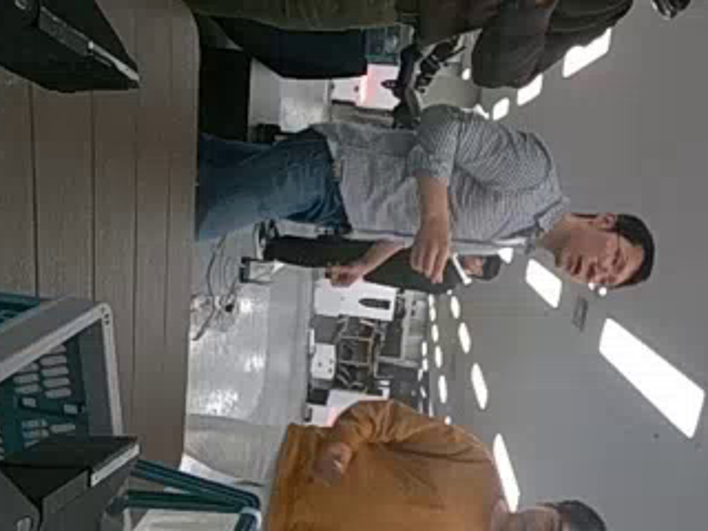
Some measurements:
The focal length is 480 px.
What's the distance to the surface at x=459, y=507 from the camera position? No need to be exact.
I'd say 125 centimeters.
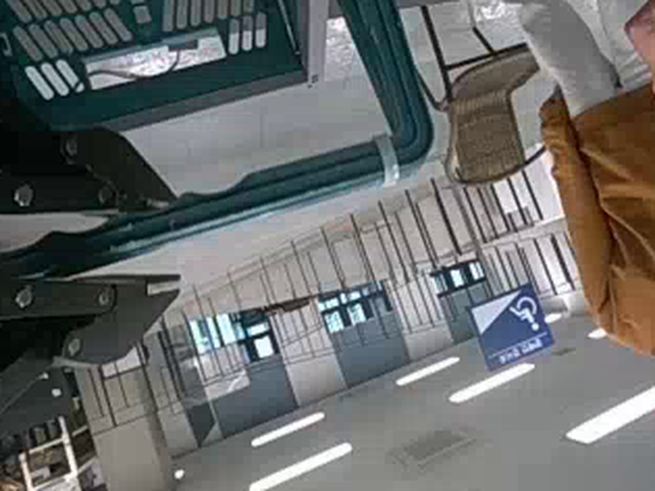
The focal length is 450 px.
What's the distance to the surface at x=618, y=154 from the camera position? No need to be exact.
I'd say 99 centimeters.
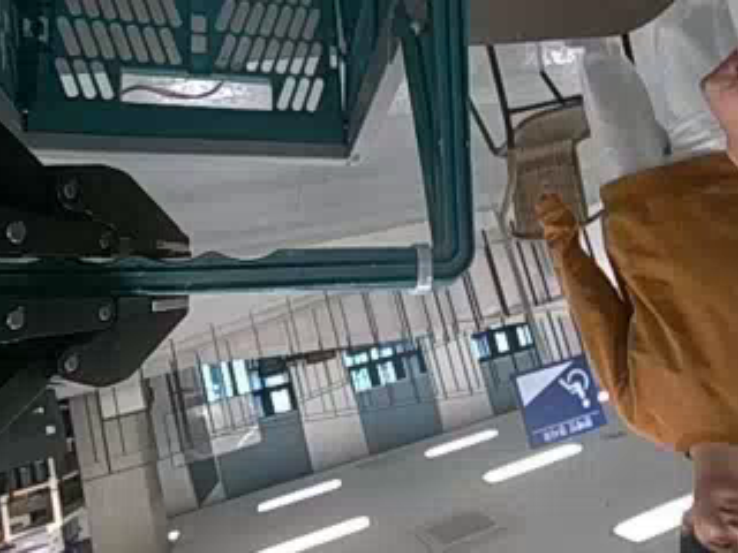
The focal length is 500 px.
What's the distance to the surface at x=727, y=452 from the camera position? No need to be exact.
I'd say 90 centimeters.
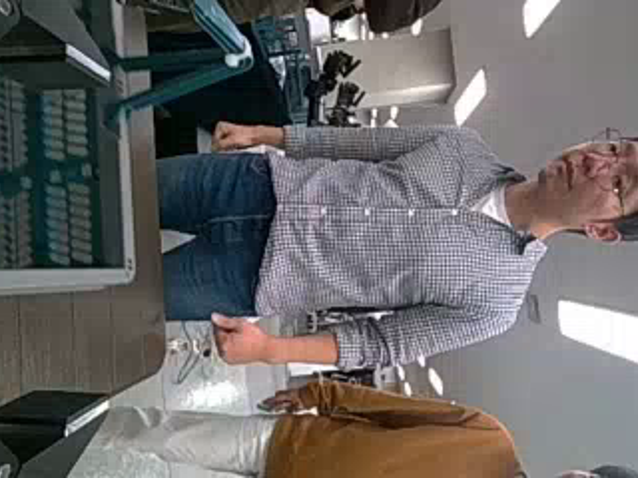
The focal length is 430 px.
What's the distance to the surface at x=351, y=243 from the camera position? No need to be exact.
I'd say 88 centimeters.
